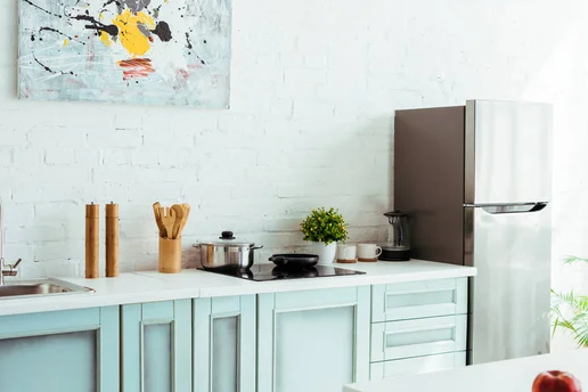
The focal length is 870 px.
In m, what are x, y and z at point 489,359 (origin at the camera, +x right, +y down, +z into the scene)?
(0.94, 0.79, 4.21)

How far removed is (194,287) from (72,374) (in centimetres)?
56

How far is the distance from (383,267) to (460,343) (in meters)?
0.52

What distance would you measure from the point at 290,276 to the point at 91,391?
1.00m

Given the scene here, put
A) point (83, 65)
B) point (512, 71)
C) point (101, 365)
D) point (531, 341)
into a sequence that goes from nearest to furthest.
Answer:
1. point (101, 365)
2. point (83, 65)
3. point (531, 341)
4. point (512, 71)

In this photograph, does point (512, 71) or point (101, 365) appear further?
point (512, 71)

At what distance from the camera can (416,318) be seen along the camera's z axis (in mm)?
3980

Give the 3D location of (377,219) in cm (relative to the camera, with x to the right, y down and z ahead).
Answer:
(45, 12, 465)

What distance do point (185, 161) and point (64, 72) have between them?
69 cm

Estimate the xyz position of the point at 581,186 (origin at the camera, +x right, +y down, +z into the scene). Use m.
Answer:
(1.83, -0.06, 5.56)

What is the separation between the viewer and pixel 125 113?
379cm

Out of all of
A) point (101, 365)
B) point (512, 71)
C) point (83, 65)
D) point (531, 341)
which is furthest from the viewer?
point (512, 71)

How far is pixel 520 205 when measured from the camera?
443 centimetres

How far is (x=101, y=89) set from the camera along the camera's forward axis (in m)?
3.70

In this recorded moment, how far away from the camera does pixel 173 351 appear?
326 cm

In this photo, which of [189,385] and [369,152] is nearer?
[189,385]

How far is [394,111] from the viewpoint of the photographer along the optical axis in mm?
4693

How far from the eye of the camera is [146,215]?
3872 millimetres

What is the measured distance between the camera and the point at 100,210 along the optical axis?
12.2 ft

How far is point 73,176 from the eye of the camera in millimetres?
3673

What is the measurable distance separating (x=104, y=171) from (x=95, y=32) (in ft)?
1.94

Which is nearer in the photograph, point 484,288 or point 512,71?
point 484,288

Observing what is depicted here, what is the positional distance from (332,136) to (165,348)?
1.65 metres
